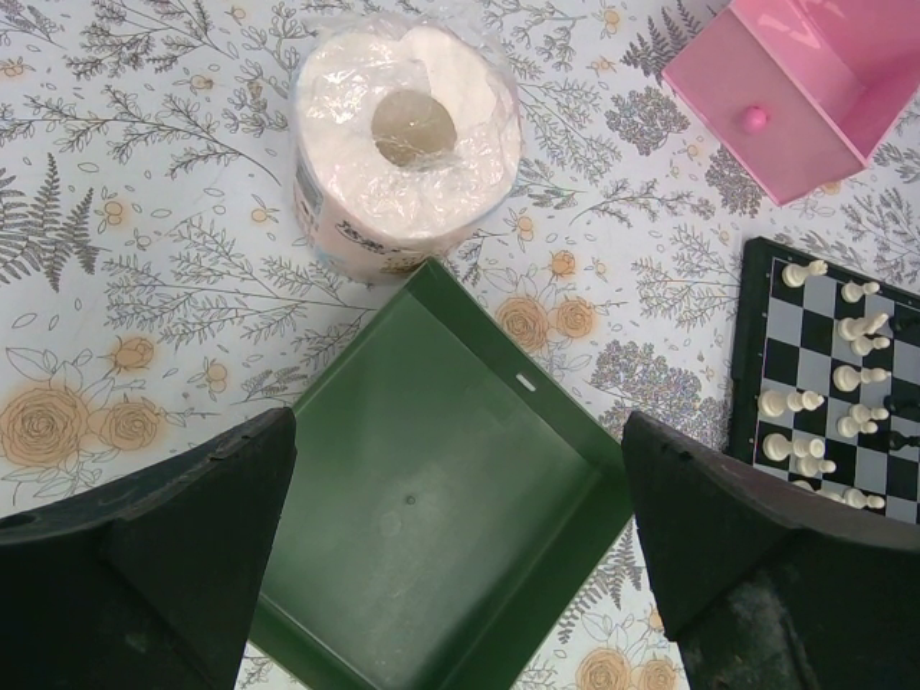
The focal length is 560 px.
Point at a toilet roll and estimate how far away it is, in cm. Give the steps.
Position in the image: (407, 121)
Opposite edges: (296, 148), (521, 148)
Span in the image = 521 - 296 = 225 px
True span: about 10.5 cm
Depth = focal length * true span / span in the image = 560 * 10.5 / 225 = 26.1 cm
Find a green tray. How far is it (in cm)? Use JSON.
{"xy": [457, 499], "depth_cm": 34.7}
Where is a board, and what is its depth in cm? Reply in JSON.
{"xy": [791, 348], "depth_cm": 42.1}
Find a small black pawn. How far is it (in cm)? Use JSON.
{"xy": [896, 439], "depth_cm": 43.7}
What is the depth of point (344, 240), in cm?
27.8
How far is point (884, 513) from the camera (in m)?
0.426
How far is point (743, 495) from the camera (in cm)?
8.8
